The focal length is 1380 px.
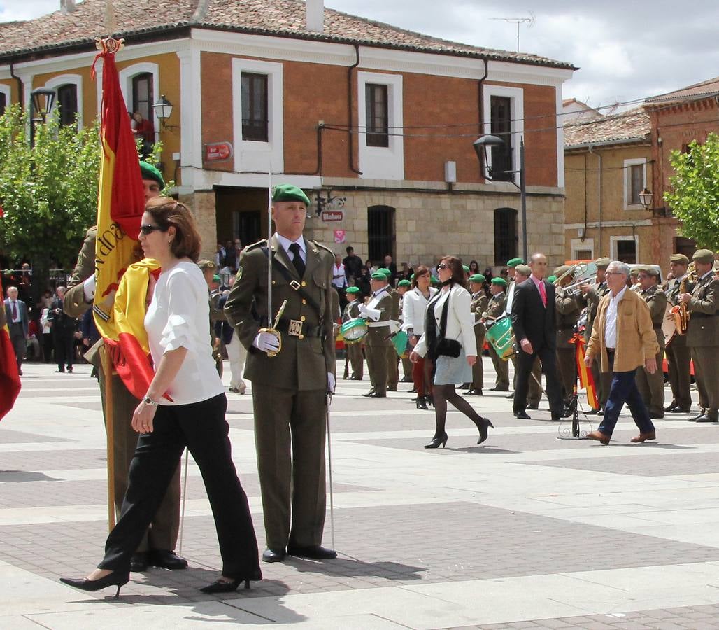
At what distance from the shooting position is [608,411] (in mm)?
13117

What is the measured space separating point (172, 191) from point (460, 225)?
32.4 feet

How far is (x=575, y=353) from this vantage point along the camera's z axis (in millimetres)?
18141

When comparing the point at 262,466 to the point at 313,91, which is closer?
the point at 262,466

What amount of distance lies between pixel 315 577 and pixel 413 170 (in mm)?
34931

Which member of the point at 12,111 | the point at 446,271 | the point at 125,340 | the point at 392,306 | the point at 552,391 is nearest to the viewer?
the point at 125,340

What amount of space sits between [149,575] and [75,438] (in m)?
7.26

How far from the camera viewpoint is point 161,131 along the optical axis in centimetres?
3694

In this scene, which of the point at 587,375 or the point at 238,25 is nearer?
the point at 587,375

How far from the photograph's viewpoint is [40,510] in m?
8.98

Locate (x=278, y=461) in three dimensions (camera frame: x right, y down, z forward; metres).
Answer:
(-0.44, 0.79, 7.41)

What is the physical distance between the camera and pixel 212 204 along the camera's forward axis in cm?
3656

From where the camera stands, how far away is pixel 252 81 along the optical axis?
123ft

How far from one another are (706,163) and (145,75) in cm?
2144

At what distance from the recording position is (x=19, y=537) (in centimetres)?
787

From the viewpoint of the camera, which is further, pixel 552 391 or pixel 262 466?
pixel 552 391

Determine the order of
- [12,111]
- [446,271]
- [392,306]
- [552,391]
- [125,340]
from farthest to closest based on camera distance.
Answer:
[12,111]
[392,306]
[552,391]
[446,271]
[125,340]

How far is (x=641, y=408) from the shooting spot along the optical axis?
13.4 meters

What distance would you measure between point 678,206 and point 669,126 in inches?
357

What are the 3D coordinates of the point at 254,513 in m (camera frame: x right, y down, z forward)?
(-0.67, 1.28, 8.87)

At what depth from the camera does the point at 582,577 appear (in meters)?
6.71

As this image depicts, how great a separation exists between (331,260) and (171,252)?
1.44m

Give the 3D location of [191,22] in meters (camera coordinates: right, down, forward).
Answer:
(-4.38, -7.63, 35.91)
